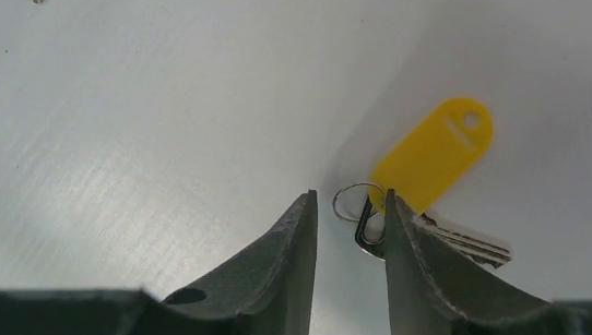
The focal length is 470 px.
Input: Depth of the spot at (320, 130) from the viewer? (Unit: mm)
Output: ~159 mm.
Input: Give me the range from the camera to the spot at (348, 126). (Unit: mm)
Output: ~158 mm.
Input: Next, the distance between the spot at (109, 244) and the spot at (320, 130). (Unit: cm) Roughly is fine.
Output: ~8 cm.
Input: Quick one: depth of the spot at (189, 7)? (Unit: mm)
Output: ~161 mm.
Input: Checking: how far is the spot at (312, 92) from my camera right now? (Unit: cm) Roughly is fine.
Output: ~16 cm.
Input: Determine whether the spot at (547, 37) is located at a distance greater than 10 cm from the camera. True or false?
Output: True.
